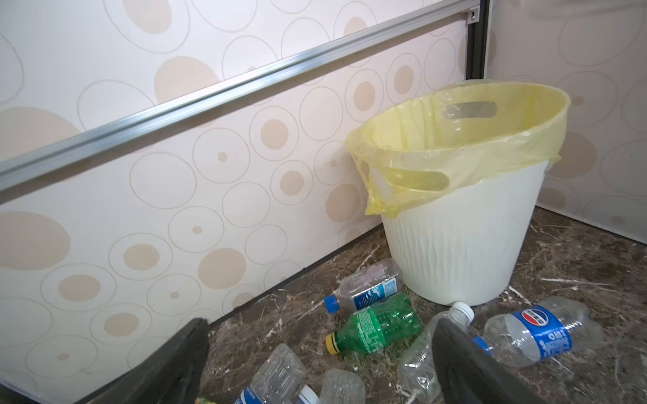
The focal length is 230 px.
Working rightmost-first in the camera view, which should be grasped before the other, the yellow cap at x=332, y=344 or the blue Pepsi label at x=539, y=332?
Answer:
the blue Pepsi label
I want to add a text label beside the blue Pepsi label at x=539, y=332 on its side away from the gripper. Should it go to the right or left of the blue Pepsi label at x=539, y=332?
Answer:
right
